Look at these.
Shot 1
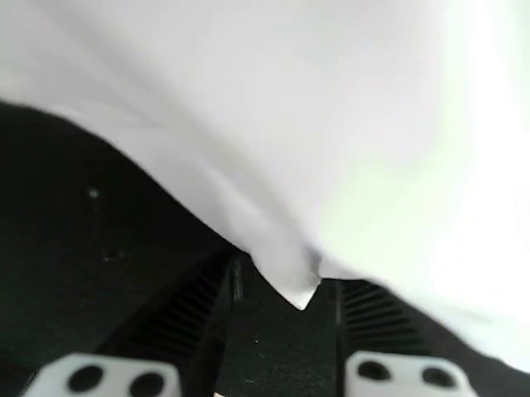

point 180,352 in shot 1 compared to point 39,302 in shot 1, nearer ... Point 180,352 in shot 1.
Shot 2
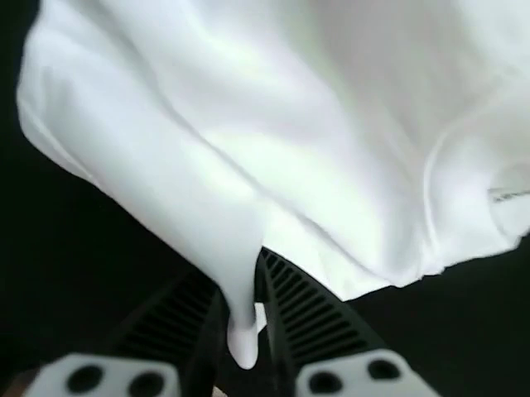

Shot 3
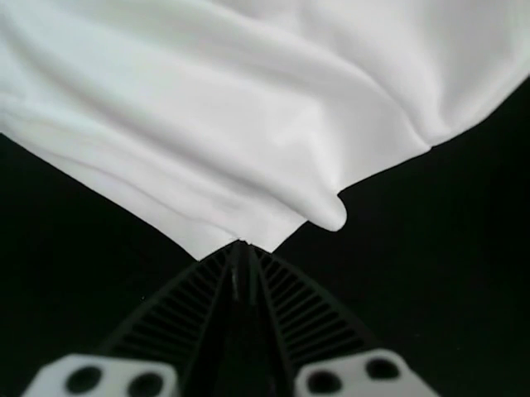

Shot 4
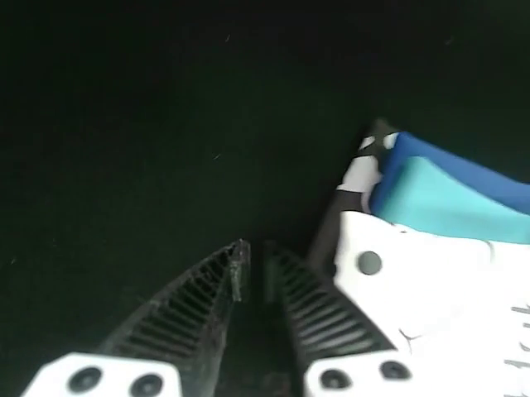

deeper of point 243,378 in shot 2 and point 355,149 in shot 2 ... Point 243,378 in shot 2.
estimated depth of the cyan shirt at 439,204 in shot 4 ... 7 in.
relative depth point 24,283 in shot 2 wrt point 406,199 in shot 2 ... 2 in.
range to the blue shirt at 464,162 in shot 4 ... 7 in.
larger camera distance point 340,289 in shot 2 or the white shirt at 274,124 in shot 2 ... Point 340,289 in shot 2.
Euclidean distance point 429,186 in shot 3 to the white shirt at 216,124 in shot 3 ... 3 in.
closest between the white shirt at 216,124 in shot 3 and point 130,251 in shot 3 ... The white shirt at 216,124 in shot 3.
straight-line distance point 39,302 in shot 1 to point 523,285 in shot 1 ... 7 in.
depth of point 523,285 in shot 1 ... 5 in.
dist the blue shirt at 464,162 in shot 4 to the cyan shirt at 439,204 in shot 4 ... 1 in.
